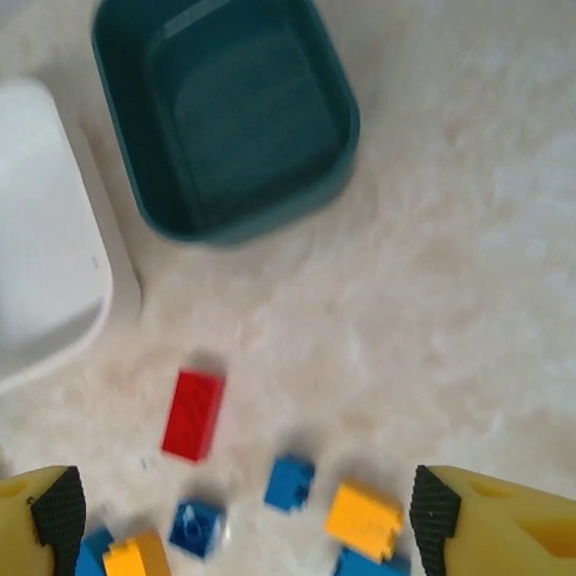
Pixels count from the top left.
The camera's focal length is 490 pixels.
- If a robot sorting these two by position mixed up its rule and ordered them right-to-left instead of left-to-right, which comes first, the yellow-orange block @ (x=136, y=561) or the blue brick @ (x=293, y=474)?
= the blue brick
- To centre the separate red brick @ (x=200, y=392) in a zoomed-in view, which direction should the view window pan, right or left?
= left
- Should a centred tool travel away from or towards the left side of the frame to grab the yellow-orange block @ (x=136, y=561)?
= towards
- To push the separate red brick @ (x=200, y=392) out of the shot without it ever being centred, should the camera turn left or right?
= right
